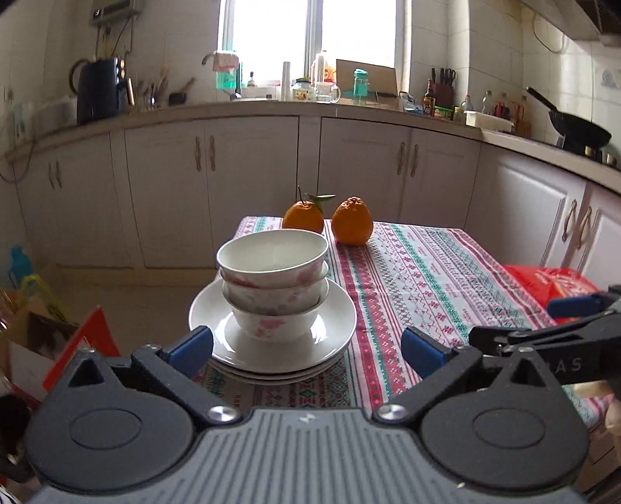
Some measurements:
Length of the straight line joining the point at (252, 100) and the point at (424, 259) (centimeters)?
84.4

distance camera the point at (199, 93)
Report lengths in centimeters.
131.5

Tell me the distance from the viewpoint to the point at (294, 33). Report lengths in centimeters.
129.3

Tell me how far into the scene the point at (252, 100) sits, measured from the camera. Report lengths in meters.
0.947

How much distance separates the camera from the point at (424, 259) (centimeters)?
53.0

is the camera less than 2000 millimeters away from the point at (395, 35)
yes

